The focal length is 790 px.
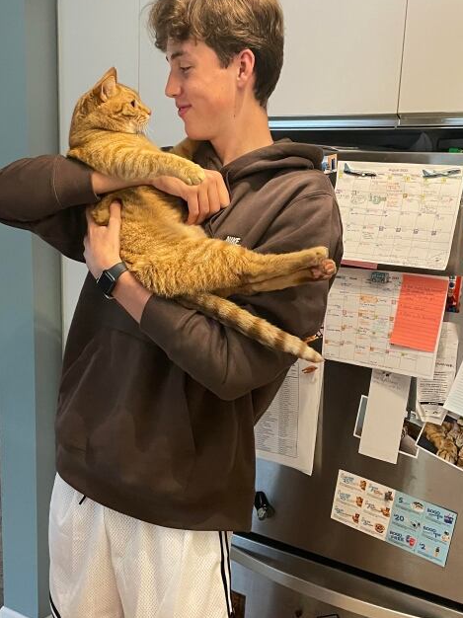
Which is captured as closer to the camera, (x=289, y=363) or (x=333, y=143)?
(x=289, y=363)

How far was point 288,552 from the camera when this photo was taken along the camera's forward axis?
186 centimetres

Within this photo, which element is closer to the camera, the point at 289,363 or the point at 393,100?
the point at 289,363

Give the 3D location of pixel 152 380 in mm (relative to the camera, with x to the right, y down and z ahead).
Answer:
(-132, 120, 1316)

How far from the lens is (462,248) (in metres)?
1.56

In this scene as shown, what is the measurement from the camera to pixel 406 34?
1773 mm

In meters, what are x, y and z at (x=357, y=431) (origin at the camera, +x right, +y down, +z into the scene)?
(0.27, 0.26, 1.70)

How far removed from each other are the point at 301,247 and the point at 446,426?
64 centimetres

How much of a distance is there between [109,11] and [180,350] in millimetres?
1347

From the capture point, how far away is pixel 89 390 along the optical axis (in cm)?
135

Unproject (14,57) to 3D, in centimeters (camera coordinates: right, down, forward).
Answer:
(-60, -70, 219)

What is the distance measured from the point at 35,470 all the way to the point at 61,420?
1.08 meters

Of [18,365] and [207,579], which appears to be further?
[18,365]

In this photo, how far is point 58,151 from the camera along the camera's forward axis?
7.48 ft

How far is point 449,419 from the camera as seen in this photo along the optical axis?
1.61 m

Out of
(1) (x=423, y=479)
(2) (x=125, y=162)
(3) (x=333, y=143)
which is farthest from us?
(3) (x=333, y=143)

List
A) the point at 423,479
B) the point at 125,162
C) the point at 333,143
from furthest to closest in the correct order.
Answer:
the point at 333,143, the point at 423,479, the point at 125,162

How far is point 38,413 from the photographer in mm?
2353

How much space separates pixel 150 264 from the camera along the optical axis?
1.21 m

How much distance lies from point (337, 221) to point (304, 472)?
73 cm

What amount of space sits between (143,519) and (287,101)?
3.67ft

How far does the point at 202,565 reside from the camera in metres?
1.34

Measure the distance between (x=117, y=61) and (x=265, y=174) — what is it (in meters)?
1.04
